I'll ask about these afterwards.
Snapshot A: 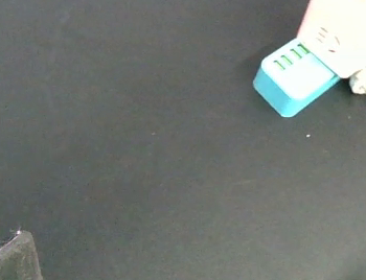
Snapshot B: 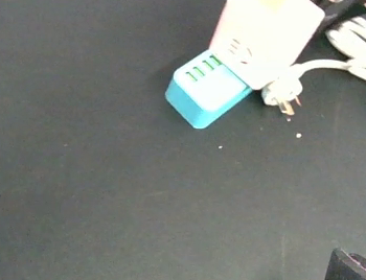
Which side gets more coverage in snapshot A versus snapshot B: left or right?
left
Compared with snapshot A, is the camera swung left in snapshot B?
no
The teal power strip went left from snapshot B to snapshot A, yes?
no
